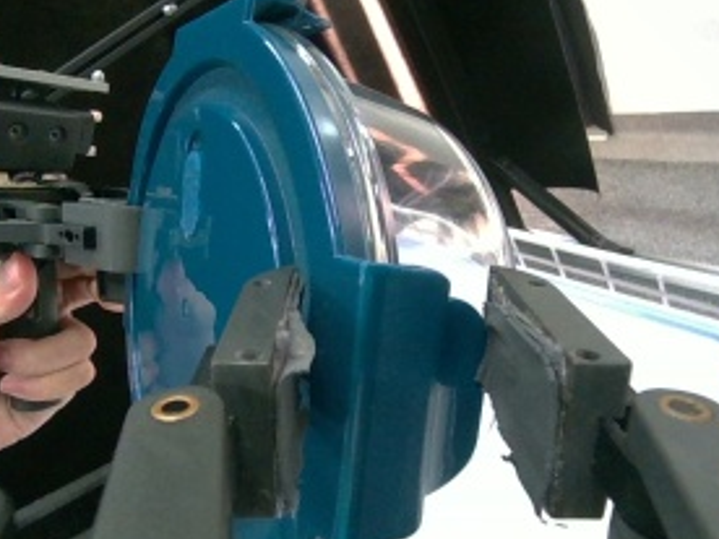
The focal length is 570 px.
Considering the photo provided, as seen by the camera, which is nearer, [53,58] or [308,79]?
[308,79]

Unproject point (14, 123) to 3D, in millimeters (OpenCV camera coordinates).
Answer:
(-158, -67, 255)

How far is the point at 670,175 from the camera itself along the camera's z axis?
5.741 feet

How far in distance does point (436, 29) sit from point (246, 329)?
160.6cm

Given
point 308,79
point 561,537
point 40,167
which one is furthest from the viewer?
point 40,167

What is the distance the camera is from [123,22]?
105.5 centimetres

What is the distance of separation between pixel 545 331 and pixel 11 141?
0.265 meters

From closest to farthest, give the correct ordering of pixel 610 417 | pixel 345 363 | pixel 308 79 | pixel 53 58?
pixel 610 417 → pixel 345 363 → pixel 308 79 → pixel 53 58

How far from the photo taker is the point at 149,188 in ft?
0.725

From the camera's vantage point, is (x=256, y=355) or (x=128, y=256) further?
(x=128, y=256)

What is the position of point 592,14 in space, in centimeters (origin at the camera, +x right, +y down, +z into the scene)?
(66.8, -73.2, 164.6)

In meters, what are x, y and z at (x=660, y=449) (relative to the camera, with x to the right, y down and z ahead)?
(0.033, 0.020, 0.062)

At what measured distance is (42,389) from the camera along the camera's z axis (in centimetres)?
26.9

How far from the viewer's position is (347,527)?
0.316 ft

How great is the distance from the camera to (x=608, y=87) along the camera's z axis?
1.792 m

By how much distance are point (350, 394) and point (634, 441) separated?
0.044m

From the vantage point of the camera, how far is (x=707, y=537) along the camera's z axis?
51 mm

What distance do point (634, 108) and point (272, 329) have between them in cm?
197.9

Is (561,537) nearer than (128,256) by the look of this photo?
Yes

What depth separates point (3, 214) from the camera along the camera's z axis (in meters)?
0.224

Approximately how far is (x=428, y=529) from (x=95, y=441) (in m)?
1.331

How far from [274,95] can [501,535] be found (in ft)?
0.430

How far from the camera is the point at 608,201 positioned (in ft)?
5.941
